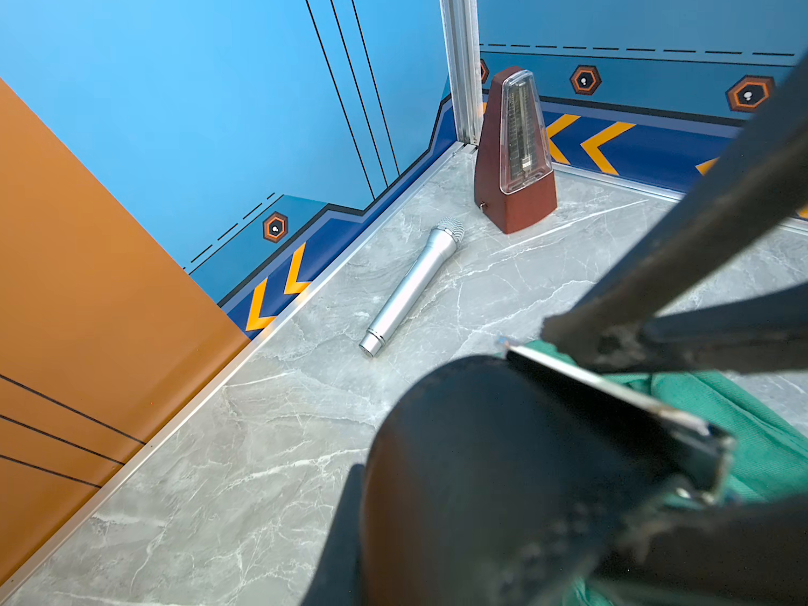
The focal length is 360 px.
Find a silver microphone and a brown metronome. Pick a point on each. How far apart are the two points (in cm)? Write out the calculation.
Silver microphone: pixel (445, 234), depth ≈ 54.0 cm
Brown metronome: pixel (513, 183), depth ≈ 52.0 cm
Gap in the image plane ≈ 11.5 cm
Depth gap = 54.0 − 52.0 = 2.0 cm
Distance = √(gap in the image plane² + depth gap²) = √(11.5² + 2.0²) = 11.7 cm
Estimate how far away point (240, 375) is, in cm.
54.2
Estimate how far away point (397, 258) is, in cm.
60.0
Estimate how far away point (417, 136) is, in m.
0.71
